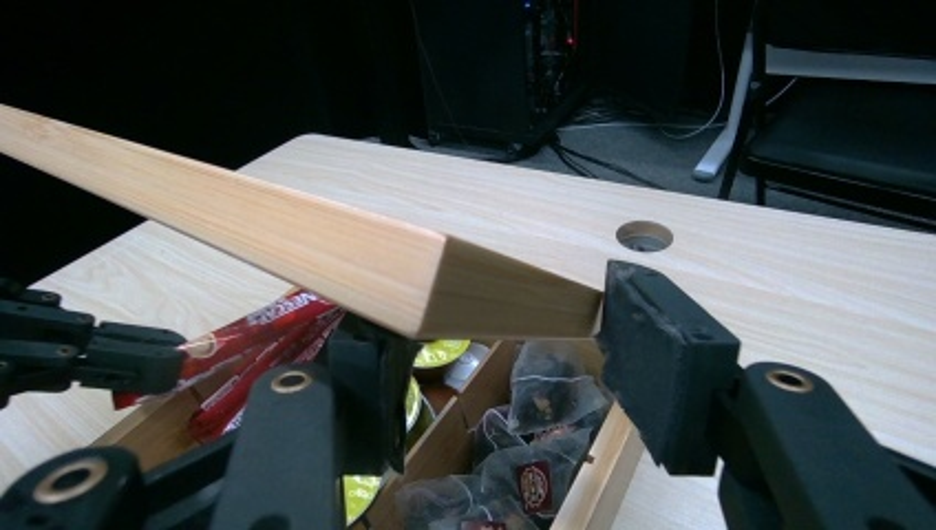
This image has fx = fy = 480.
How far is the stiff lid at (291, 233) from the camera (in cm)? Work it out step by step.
Physical size ≈ 1.2 cm
Edge pixels: (279, 278), (303, 195)
Size in pixels = √((303 - 279)² + (278 - 195)²) = 86 px
Distance = focal length × physical size / size in pixels = 480 × 1.2 / 86 = 6.7 cm
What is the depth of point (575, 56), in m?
2.148
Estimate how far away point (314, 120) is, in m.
1.677
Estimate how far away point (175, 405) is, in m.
0.263
